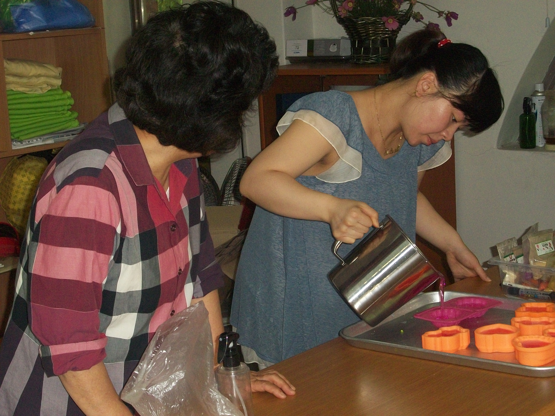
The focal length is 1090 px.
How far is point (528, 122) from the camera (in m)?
3.75
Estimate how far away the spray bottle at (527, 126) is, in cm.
378.0
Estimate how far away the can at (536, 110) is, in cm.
385.0
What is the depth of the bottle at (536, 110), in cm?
385.0
